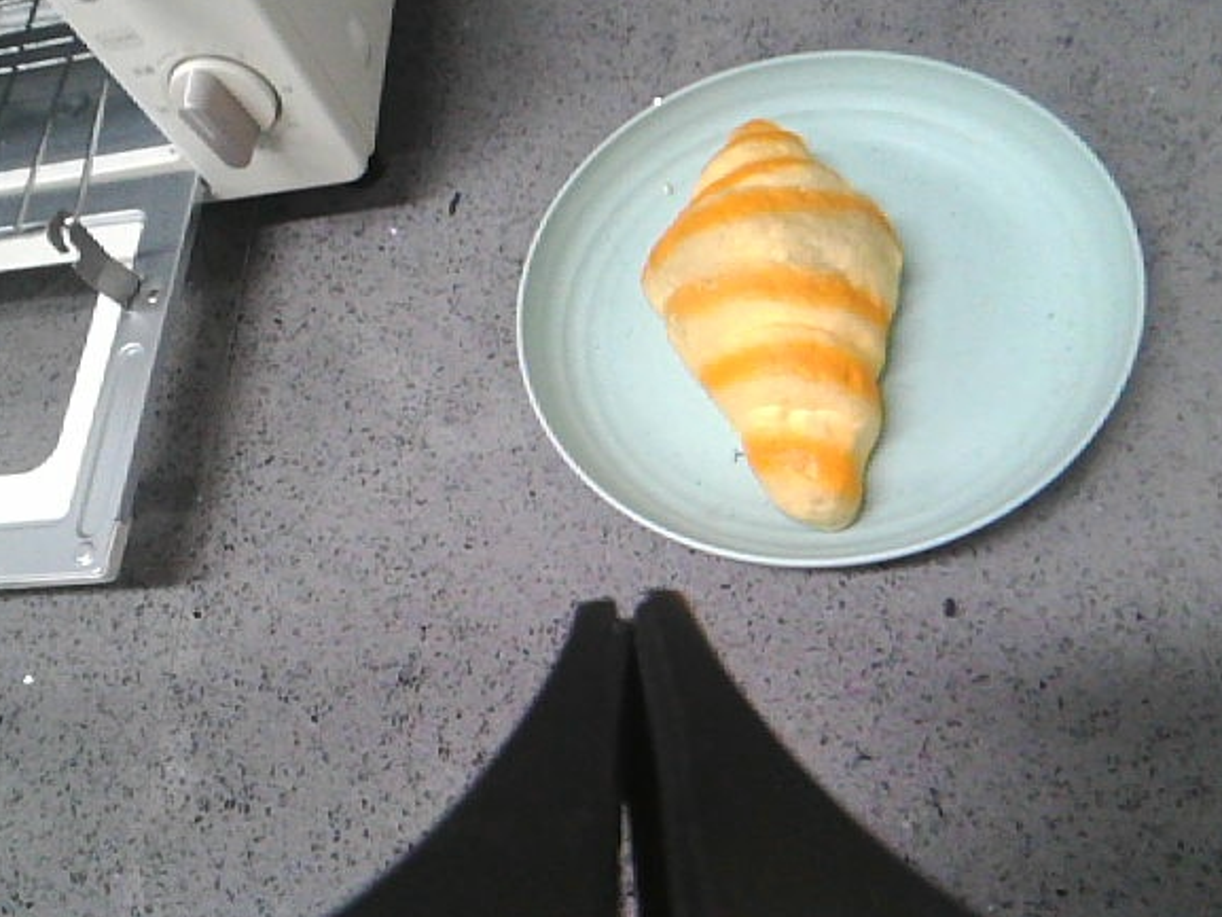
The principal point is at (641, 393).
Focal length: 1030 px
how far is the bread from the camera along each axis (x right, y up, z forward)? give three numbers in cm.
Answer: [4.0, 3.5, 31.8]
